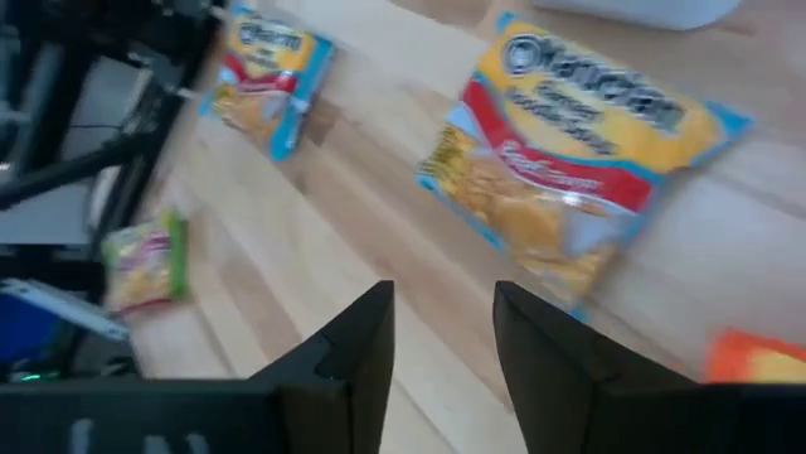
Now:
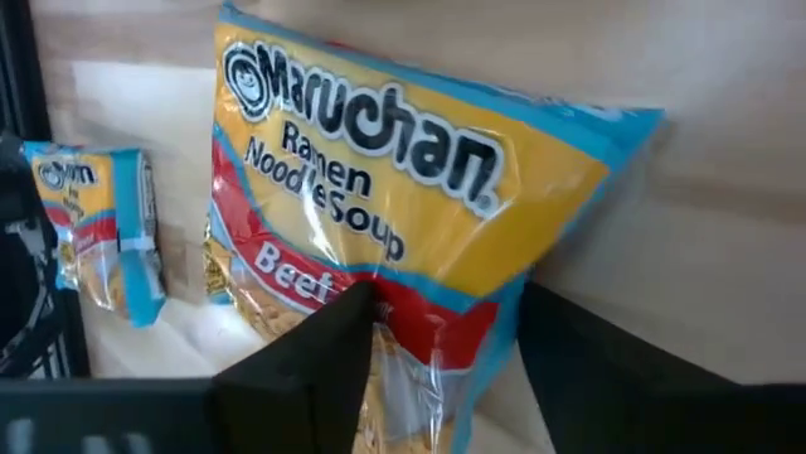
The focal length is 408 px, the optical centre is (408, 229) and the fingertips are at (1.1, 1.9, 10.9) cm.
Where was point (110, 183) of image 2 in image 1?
[306, 56]
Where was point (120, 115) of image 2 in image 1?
[316, 17]
